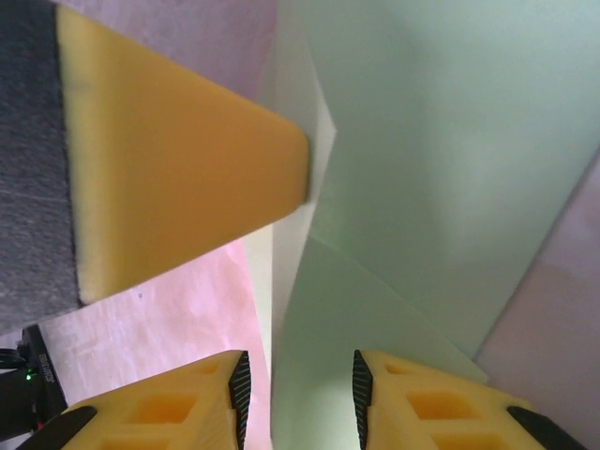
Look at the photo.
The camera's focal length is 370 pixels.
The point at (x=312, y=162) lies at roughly 4 in from the camera.
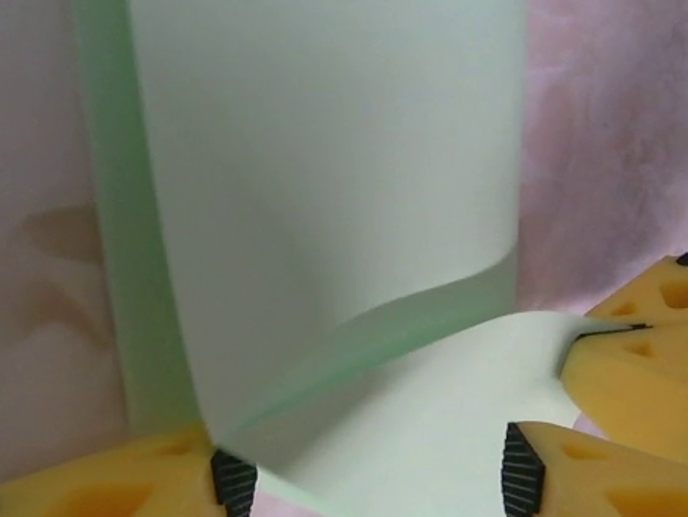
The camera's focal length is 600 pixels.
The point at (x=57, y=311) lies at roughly 3 in from the camera.
